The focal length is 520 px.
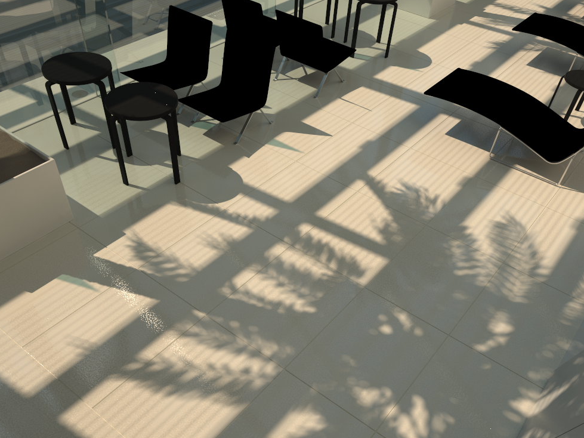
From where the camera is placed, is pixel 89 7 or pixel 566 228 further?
pixel 89 7

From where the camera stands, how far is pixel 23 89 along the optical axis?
6.02 m

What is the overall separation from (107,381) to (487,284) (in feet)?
10.9

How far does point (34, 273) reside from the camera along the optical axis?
4439mm

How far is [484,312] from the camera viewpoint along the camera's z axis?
438cm

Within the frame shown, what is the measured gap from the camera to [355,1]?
995 centimetres

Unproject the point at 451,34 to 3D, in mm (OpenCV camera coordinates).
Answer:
(2563, -2904, 9050)

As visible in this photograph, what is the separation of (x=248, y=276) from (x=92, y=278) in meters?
1.33

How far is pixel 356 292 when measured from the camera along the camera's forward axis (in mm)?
4476

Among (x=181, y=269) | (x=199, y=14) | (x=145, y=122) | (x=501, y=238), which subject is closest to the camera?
(x=181, y=269)

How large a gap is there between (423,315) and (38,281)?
326 cm

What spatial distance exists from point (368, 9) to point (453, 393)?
25.2ft

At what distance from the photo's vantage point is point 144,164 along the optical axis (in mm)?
5764

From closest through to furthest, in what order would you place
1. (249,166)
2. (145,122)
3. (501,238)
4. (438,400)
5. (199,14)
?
(438,400), (501,238), (249,166), (145,122), (199,14)

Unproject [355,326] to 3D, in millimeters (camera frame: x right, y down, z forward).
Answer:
(519, 868, 4180)

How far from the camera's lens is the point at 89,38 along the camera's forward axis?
6.34 metres

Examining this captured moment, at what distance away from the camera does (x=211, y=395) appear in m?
3.59

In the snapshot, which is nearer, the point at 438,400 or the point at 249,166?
the point at 438,400

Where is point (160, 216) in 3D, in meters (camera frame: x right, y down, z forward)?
(-1.27, -0.01, 5.11)

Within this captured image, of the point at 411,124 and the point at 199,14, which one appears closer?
the point at 411,124

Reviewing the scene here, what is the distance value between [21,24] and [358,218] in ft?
13.1

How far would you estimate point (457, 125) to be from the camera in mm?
6817

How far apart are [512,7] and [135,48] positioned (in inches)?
273
